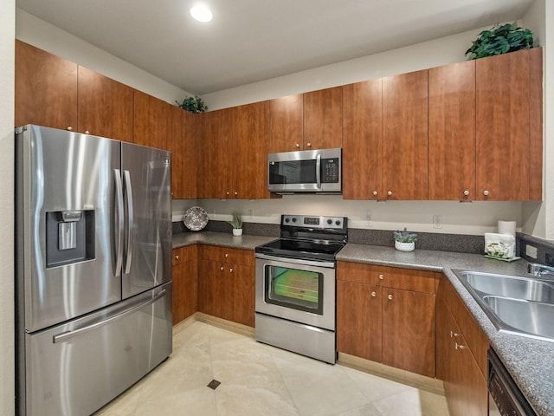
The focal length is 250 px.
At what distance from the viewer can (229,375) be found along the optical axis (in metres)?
2.01

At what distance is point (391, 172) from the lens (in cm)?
215

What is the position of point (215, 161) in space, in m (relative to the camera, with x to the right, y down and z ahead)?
(-0.74, -0.56, 3.00)

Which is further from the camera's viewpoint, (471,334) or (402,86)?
(402,86)

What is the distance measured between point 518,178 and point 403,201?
0.81 meters

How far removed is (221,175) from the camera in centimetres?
296

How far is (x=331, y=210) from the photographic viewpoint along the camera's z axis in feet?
8.93

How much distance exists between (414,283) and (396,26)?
2.08 meters

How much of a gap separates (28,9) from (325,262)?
9.88 feet

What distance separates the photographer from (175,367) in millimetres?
2092

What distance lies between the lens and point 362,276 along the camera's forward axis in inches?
79.3

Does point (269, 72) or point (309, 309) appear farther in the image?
point (269, 72)

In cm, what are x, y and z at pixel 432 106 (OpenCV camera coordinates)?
(124, -81, 200)

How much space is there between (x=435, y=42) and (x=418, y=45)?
138 millimetres

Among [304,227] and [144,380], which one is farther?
[304,227]

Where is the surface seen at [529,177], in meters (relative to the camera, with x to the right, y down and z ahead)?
(1.78, -0.22, 1.76)

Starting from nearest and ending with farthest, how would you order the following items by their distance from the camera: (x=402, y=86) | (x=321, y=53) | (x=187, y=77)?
1. (x=402, y=86)
2. (x=321, y=53)
3. (x=187, y=77)

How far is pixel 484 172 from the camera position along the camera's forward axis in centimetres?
187

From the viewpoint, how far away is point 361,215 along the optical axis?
2586 mm

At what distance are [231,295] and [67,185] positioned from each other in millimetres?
1739

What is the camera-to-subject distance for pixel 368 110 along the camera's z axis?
2217 mm

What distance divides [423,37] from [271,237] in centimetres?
245

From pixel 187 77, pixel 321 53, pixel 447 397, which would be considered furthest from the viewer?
pixel 187 77
